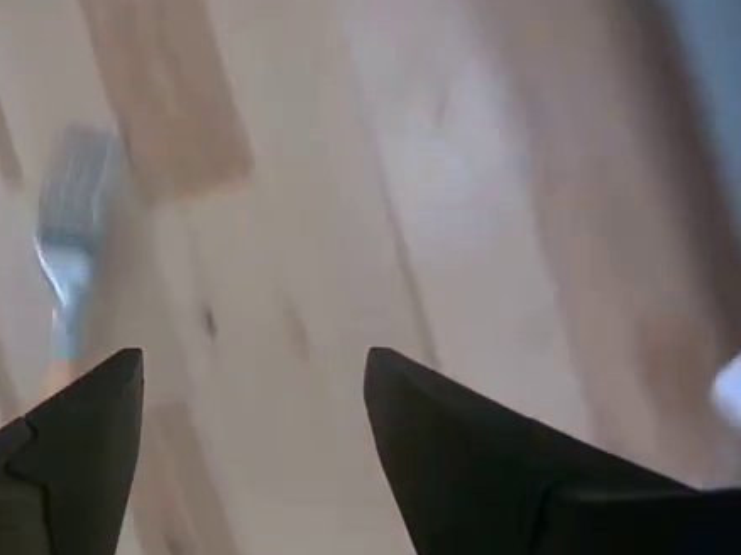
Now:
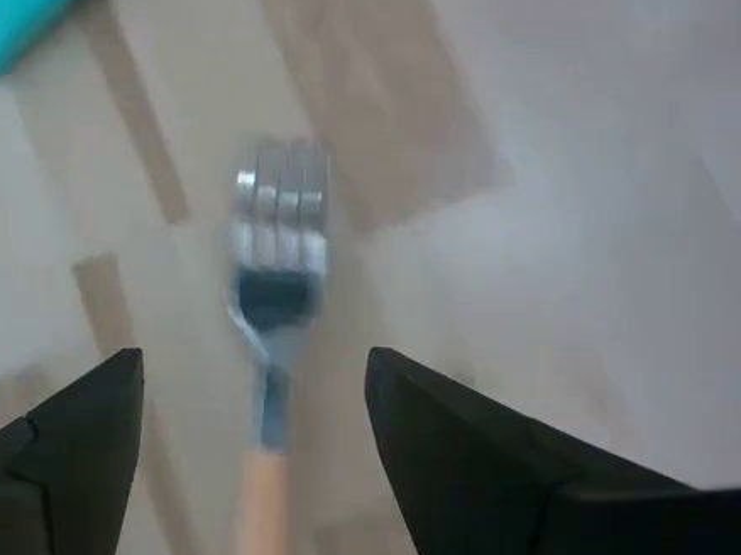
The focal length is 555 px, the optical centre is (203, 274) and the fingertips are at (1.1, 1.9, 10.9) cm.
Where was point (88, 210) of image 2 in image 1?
out of view
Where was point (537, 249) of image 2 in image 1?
[268, 223]
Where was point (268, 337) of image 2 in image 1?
[64, 280]
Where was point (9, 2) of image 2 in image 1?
out of view
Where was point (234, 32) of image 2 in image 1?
[61, 34]
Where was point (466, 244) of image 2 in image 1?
[218, 217]
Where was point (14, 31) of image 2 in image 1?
out of view
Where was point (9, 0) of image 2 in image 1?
out of view
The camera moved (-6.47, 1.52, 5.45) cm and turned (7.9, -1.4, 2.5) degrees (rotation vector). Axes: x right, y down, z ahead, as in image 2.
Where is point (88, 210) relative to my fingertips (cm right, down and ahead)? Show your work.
In image 1: out of view, so can't triangulate
Estimated depth ≈ 18.2 cm
Right of the camera = (x - centre x) * depth / focal length = (88 - 203) * 18.2 / 555 = -3.8 cm
Down from the camera = (y - centre y) * depth / focal length = (210 - 274) * 18.2 / 555 = -2.1 cm
Offset = (right, down, depth) - fingertips = (-3.8, -2.1, 18.2) - (1.1, 1.9, 10.9) = (-4.9, -4.0, 7.3) cm
Between the fingers? no
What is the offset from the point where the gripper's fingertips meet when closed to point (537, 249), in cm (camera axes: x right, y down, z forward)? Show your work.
In image 1: (268, 223)
Lens distortion: small
With the camera's turn undone = (268, 223) rotated by (-7.9, 1.4, -2.5) degrees = (281, 297)
Shift in x = 281 - 537 = -256 px
Pixels from centre = 281 - 203 = 78 px
Depth = (focal length * move right - pixels from centre * move ahead) / shift = (555 * (-6.47) - 78 * 5.45) / (-256) = (-3590.85 - 425.1) / (-256) = -4015.95 / (-256) = 15.7 cm
Right of the camera = (x - centre x) * depth / focal length = (537 - 203) * 15.7 / 555 = 9.4 cm
Down from the camera = (y - centre y) * depth / focal length = (249 - 274) * 15.7 / 555 = -0.7 cm
Offset = (right, down, depth) - fingertips = (9.4, -0.7, 15.7) - (1.1, 1.9, 10.9) = (8.3, -2.6, 4.8) cm
Between the fingers? no
